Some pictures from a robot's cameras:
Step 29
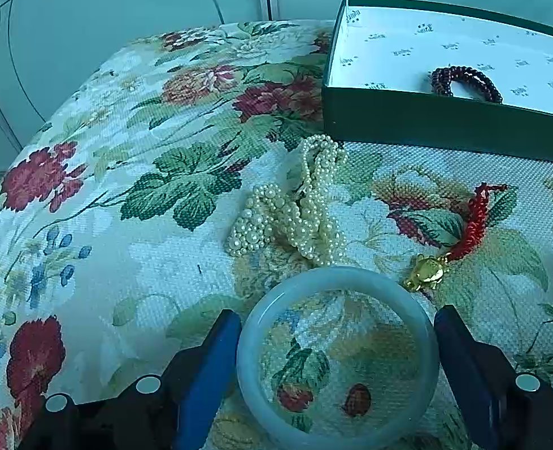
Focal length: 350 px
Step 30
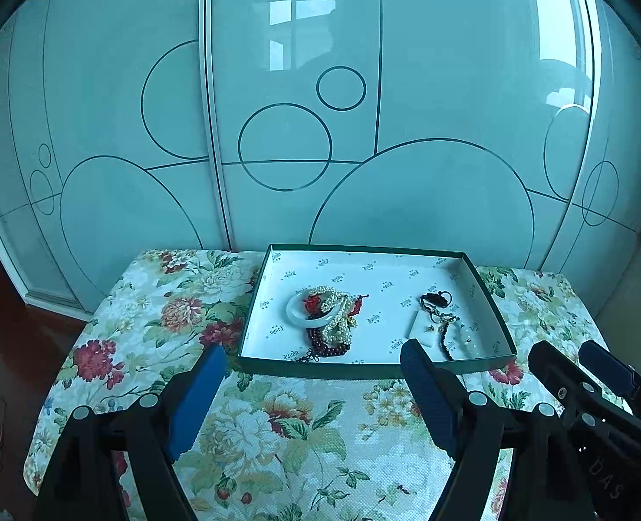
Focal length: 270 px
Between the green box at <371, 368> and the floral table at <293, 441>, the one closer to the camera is the floral table.
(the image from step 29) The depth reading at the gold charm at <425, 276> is 13.0 cm.
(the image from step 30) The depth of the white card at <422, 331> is 31.7 cm.
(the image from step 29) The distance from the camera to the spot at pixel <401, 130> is 17.8 cm.
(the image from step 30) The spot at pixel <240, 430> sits 21.6 cm from the camera.
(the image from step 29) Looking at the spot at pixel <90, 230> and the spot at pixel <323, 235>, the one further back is the spot at pixel <90, 230>.
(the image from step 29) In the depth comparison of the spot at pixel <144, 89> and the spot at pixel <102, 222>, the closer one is the spot at pixel <102, 222>.
